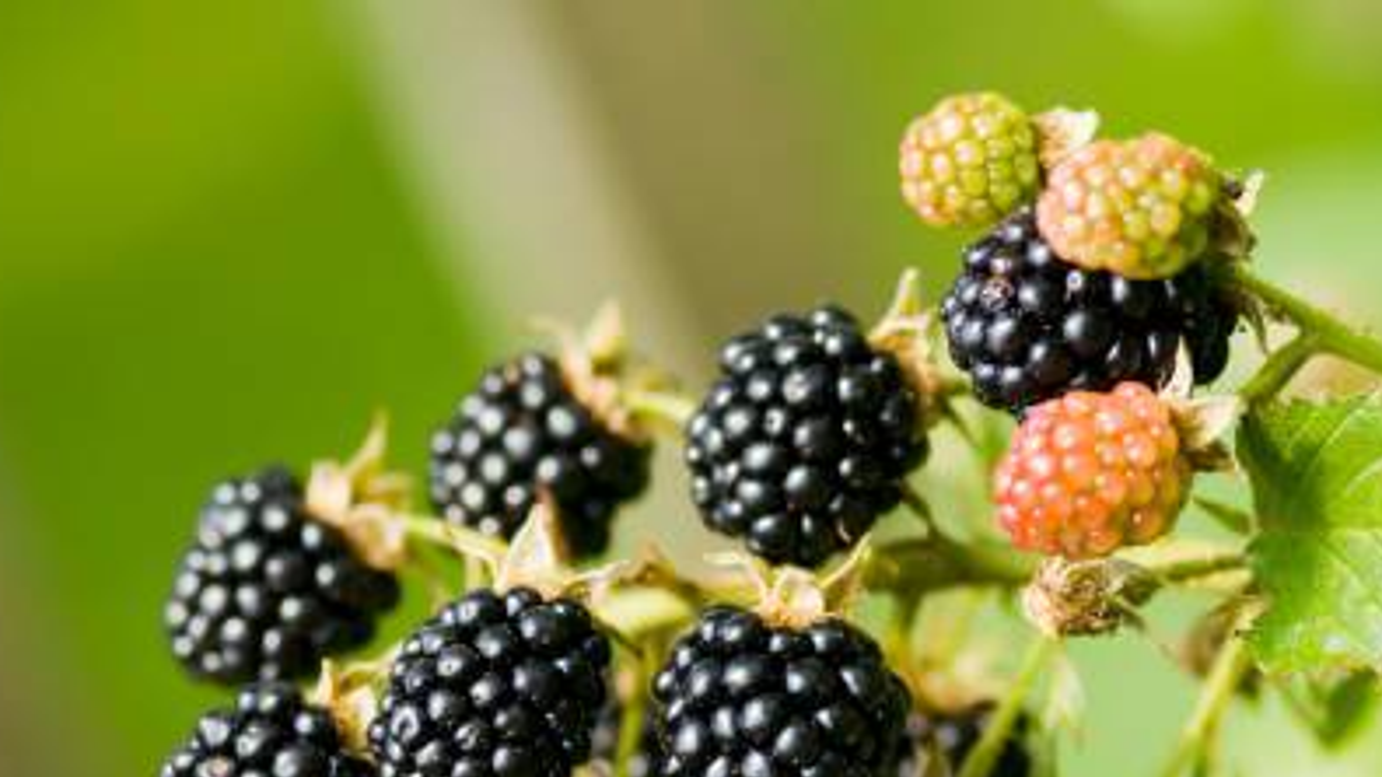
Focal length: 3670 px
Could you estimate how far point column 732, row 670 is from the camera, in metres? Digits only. 0.278
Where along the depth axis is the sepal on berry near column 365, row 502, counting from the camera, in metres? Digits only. 0.313
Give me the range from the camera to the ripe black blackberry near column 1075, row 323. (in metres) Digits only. 0.269
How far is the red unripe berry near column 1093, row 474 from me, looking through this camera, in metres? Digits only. 0.265
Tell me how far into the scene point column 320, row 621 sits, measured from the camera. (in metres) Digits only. 0.308
